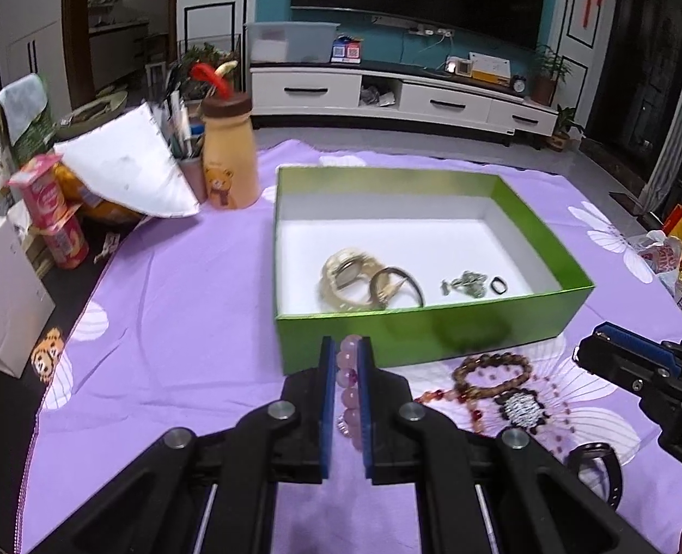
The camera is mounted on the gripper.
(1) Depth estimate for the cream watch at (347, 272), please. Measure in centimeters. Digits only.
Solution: 30.5
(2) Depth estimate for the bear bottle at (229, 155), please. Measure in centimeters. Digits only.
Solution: 35.5
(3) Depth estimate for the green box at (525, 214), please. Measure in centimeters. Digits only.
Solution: 33.5
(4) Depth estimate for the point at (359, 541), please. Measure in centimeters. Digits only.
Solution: 16.2
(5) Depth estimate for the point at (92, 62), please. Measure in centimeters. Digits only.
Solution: 176.9
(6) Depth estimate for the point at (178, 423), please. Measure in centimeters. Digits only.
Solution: 20.7
